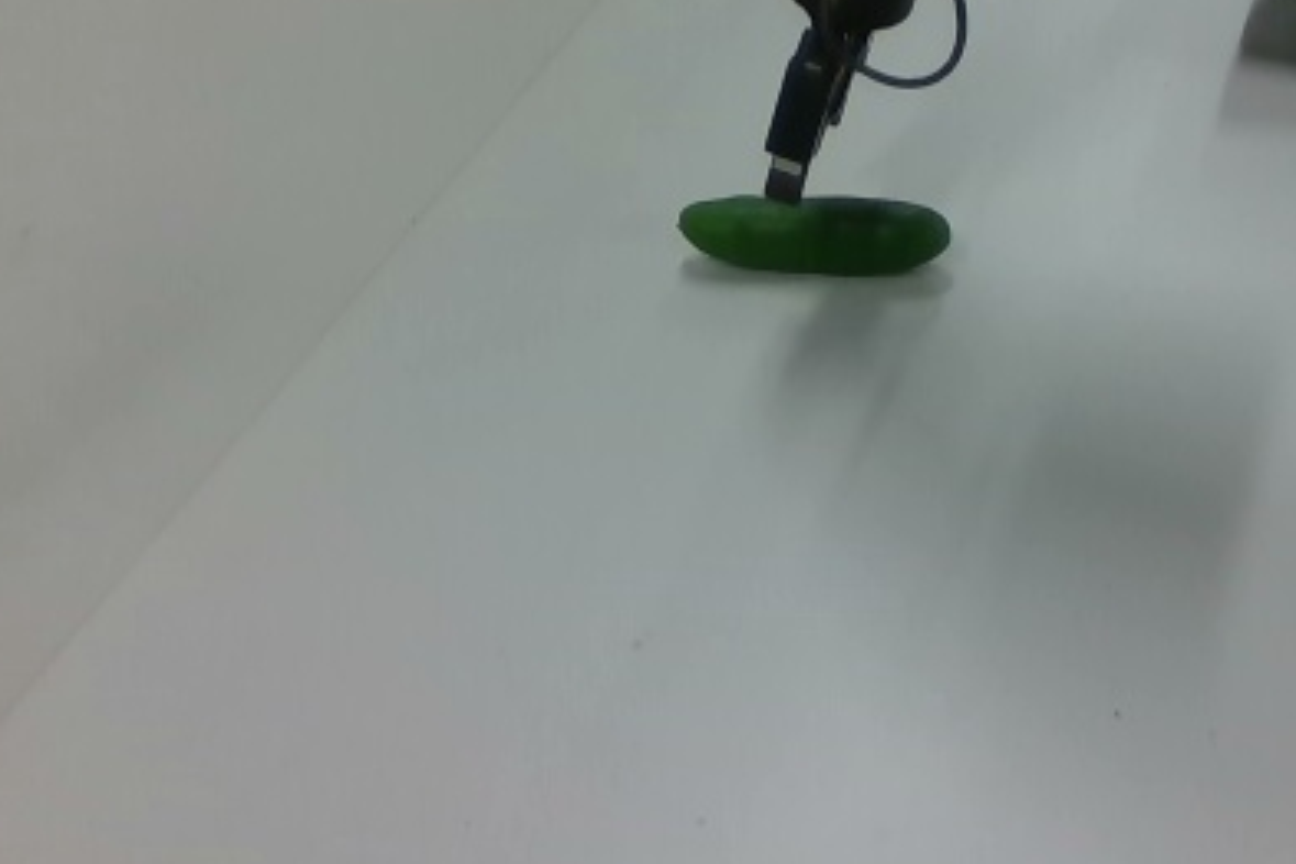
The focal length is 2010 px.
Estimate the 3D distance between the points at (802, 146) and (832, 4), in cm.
7.9
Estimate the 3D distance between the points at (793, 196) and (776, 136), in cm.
6.0
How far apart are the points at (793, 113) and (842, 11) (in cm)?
6.2
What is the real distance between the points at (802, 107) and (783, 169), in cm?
5.6
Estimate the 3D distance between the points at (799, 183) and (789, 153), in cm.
4.3
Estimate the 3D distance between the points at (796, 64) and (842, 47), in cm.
3.4
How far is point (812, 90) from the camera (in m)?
1.093
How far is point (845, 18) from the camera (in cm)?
109.8
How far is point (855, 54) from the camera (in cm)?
113.0
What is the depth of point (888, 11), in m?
1.100
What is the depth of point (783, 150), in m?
1.116
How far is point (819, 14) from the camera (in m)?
1.102
